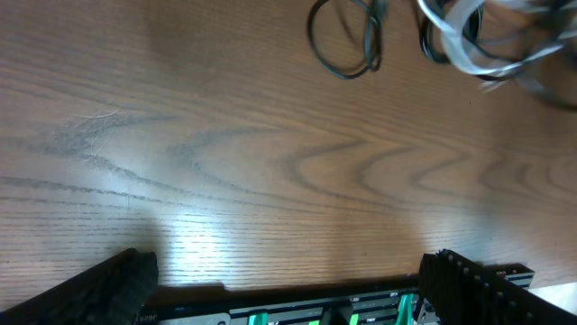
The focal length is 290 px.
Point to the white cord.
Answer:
(460,41)

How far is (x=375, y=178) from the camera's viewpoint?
381 millimetres

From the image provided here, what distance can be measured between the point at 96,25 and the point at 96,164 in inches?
4.58

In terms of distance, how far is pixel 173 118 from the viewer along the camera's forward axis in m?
0.273

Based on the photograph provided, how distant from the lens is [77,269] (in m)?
0.278

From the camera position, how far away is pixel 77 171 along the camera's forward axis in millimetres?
255

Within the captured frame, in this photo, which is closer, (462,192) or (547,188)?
(462,192)

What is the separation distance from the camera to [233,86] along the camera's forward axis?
28.4cm

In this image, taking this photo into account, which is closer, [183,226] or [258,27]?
[258,27]

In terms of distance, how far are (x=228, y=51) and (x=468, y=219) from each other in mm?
451

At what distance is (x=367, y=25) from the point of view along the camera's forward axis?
0.318 m

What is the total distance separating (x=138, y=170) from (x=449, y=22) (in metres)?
0.392

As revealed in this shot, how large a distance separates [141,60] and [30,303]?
9.24 inches

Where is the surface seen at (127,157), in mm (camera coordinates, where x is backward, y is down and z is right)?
(-267, -5, -150)

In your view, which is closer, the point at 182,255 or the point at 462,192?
the point at 182,255

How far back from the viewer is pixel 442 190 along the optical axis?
434 mm

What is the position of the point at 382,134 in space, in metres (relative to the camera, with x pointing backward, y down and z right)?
(-0.366, -0.035, 0.115)

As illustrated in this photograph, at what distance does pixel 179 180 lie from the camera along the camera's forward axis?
290 mm
